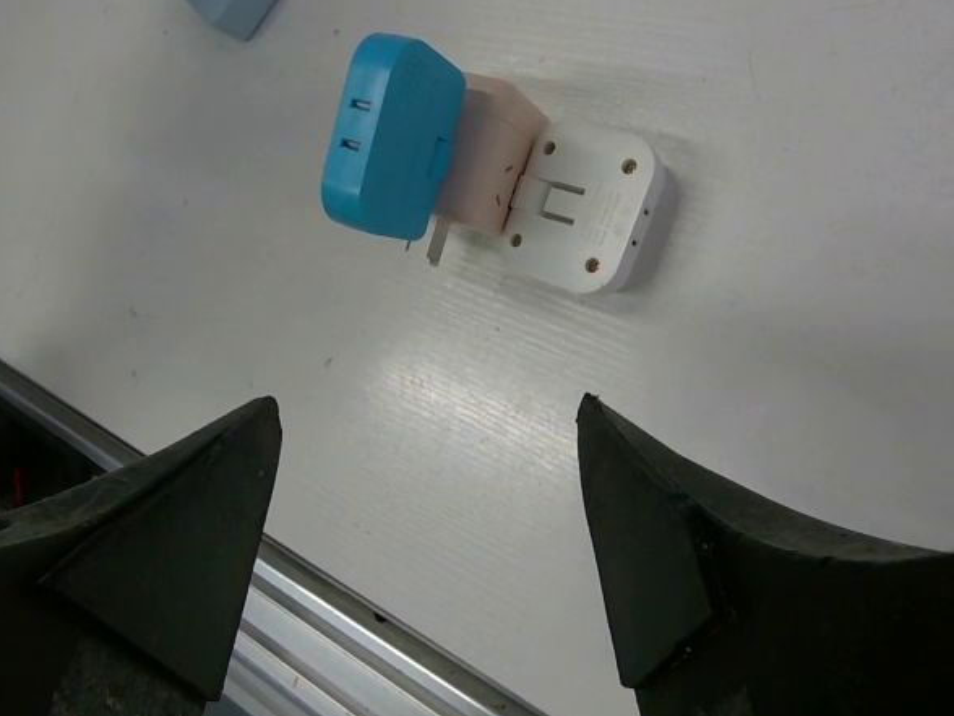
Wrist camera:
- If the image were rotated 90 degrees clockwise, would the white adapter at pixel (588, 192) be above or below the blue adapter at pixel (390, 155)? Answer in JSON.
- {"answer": "below"}
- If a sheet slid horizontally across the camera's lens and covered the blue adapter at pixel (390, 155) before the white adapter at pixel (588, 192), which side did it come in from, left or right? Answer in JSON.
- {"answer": "left"}
